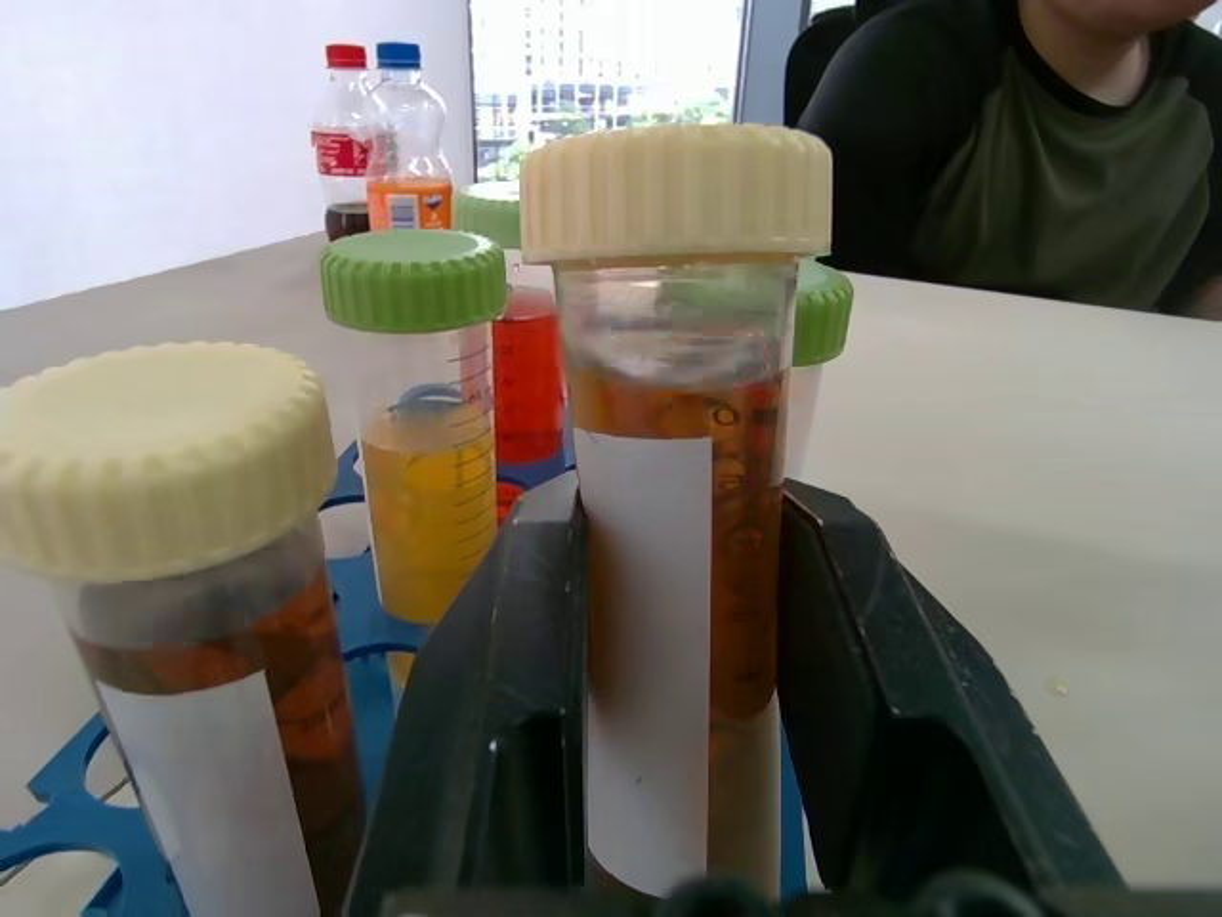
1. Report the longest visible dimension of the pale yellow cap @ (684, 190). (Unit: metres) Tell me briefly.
Around 0.031 m, longest side.
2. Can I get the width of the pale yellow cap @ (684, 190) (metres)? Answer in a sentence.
I'd estimate 0.011 m.
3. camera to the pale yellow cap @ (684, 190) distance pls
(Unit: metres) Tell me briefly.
Around 0.067 m.
